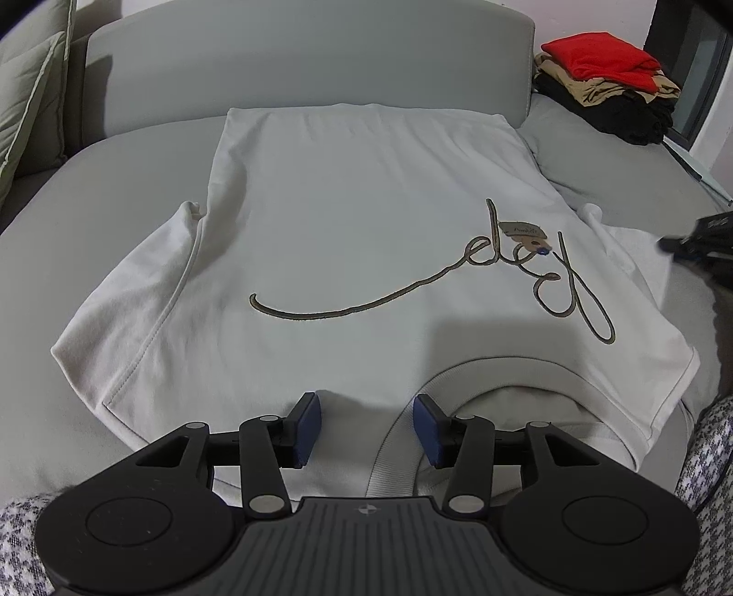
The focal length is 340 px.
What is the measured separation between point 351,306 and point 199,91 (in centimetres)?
53.0

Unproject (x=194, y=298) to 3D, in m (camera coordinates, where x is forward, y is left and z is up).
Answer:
(0.221, 0.119, 0.012)

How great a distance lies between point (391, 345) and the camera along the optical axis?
20.4 cm

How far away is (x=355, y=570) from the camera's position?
0.043 metres

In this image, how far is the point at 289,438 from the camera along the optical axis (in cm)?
9.6

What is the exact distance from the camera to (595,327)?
0.723 feet

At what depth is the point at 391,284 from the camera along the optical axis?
0.240 meters

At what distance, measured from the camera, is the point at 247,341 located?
202 mm

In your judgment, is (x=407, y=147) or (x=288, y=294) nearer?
(x=288, y=294)

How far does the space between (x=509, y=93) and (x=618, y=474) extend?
2.047 feet

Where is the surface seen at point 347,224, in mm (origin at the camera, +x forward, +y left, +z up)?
(284, 14, 78)

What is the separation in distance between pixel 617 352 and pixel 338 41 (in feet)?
1.857

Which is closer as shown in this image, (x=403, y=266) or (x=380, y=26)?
(x=403, y=266)

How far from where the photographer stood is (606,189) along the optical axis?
0.344 metres

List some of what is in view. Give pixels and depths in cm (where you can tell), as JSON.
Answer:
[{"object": "pale cushion", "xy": [28, 92]}, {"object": "grey backrest", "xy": [298, 60], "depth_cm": 44.0}, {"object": "white T-shirt", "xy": [367, 220], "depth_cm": 28.8}]

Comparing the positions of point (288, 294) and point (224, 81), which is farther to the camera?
point (224, 81)

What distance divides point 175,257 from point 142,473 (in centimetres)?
22.6

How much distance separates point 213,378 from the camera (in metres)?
0.184
